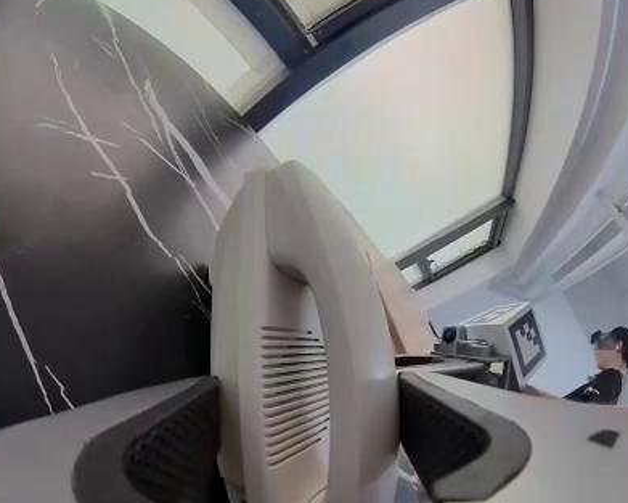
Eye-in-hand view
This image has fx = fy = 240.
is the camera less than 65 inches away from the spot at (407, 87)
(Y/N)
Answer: Y
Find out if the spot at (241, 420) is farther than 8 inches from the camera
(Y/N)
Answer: N
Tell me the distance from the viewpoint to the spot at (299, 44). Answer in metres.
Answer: about 0.537 metres
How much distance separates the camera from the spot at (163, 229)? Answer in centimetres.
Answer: about 13.3 centimetres
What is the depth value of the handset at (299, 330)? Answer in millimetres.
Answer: about 112 millimetres
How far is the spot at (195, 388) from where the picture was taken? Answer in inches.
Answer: about 3.5 inches
